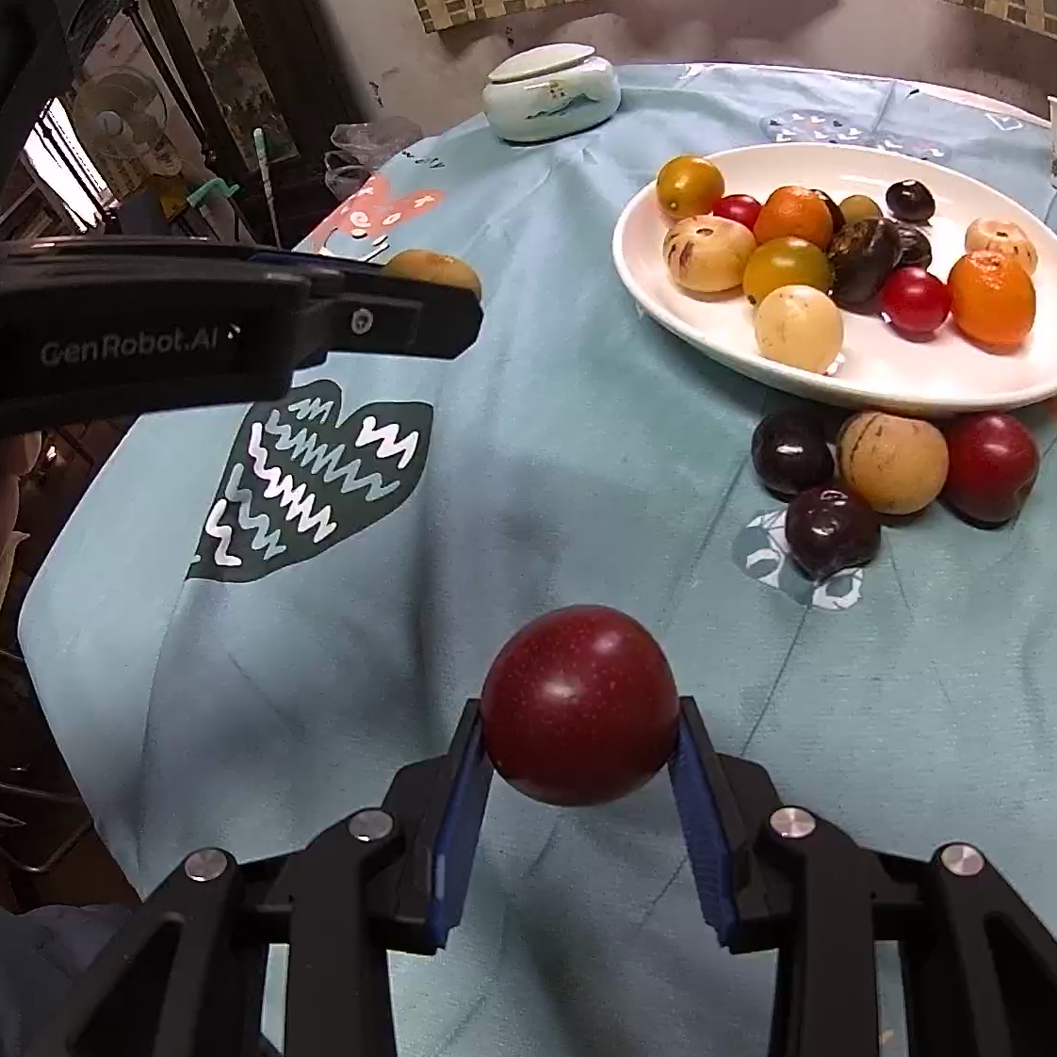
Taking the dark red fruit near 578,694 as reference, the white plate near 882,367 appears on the right side in the photo.
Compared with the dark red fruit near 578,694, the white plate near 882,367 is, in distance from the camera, farther.
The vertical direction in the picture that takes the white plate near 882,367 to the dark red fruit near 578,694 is down.
